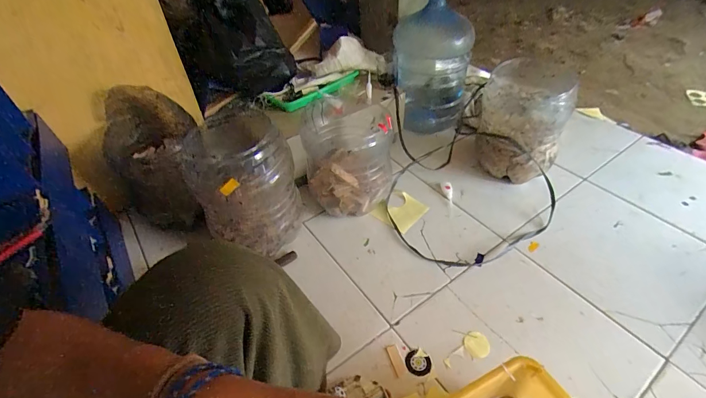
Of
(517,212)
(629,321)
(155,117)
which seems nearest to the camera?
(629,321)

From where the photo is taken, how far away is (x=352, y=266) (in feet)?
2.981

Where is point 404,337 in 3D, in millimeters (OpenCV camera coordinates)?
(113, 302, 777)

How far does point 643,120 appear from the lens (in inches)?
60.40

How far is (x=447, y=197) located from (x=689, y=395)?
64.9cm

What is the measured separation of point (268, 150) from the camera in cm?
74.0

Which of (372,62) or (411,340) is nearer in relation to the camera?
(411,340)

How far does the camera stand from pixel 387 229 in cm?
98.7

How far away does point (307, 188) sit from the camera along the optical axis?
1017 mm

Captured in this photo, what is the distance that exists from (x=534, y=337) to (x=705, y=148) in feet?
3.880

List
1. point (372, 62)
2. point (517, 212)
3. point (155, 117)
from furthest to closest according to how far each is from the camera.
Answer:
point (372, 62), point (517, 212), point (155, 117)

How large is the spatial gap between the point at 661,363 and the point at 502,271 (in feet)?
1.102

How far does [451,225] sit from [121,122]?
2.904 feet

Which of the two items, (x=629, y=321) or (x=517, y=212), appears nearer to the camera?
(x=629, y=321)

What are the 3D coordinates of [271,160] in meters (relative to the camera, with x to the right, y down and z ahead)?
(-0.171, -0.081, 0.760)

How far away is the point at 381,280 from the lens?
878mm

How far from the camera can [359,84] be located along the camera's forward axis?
3.887 ft

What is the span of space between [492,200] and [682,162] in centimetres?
64.3

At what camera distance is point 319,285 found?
0.864 metres

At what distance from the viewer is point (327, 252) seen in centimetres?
94.0

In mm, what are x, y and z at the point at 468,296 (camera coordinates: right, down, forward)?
(271, 229, 833)

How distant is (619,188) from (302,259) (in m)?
0.949

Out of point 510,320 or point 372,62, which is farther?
point 372,62
